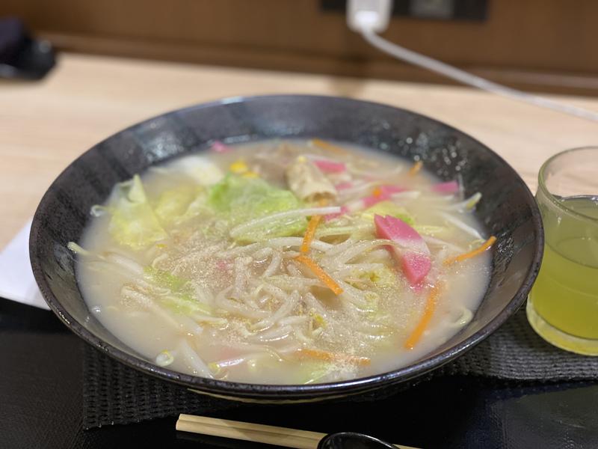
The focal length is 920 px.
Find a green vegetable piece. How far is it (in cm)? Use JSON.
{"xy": [255, 206], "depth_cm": 44.6}
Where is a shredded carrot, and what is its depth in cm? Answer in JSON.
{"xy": [333, 356], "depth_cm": 37.3}
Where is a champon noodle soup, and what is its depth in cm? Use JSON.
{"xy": [284, 262], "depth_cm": 41.4}
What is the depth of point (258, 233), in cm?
42.8
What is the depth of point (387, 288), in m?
0.41
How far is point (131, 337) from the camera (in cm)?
38.7
